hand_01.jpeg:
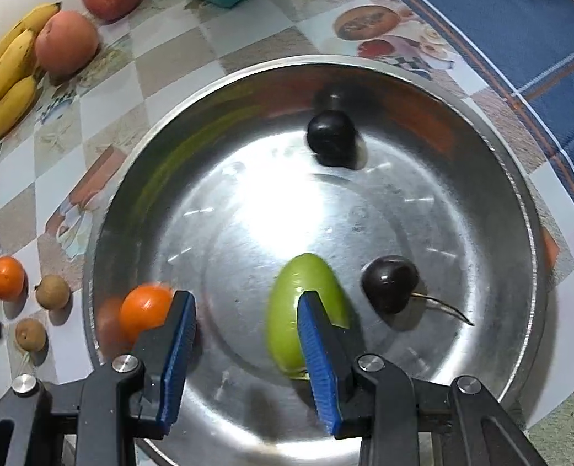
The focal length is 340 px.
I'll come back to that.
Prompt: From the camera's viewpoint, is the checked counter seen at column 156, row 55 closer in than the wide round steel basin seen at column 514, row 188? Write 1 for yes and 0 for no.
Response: 0

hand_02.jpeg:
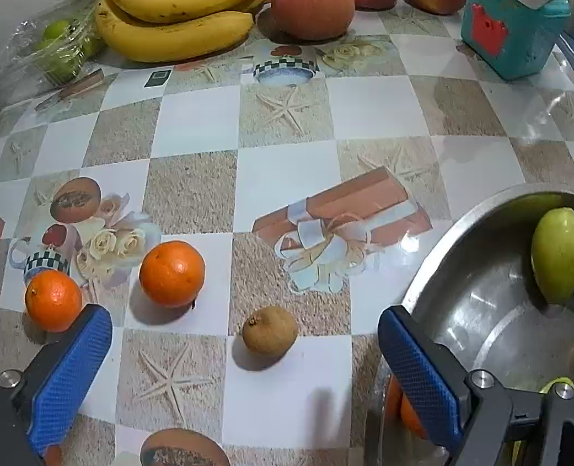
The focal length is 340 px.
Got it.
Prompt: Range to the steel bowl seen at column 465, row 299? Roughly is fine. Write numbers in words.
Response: seventeen centimetres

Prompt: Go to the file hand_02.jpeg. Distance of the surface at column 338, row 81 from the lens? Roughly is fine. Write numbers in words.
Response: twenty-four centimetres

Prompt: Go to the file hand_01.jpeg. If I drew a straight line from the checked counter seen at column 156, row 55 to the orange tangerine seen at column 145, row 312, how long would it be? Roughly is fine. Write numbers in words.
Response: twenty-two centimetres

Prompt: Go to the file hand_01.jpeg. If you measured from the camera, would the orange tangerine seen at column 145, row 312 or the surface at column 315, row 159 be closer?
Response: the orange tangerine seen at column 145, row 312

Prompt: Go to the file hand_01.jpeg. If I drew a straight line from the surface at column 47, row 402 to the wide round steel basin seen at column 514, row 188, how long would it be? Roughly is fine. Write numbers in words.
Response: nineteen centimetres

